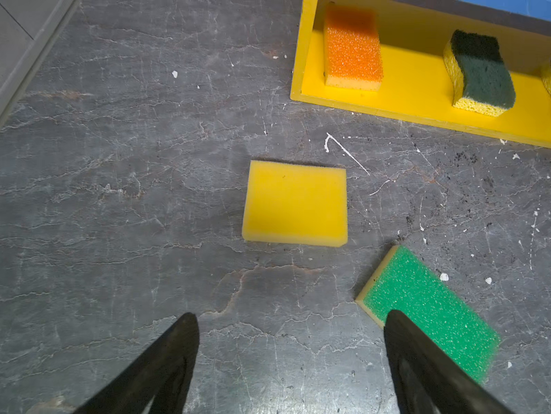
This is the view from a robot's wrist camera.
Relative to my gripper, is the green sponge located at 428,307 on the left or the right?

From what I can see, right.

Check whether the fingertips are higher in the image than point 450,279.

No.

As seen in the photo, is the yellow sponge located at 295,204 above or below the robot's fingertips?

The yellow sponge located at 295,204 appears above the robot's fingertips in the photo.

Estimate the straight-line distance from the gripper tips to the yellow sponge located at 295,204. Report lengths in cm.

The yellow sponge located at 295,204 is 13.4 cm away.

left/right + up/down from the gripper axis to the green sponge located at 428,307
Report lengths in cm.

Shift 12.9 cm to the right and 9.5 cm down.

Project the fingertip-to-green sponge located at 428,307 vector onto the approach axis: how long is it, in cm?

The green sponge located at 428,307 is 8.6 cm ahead.

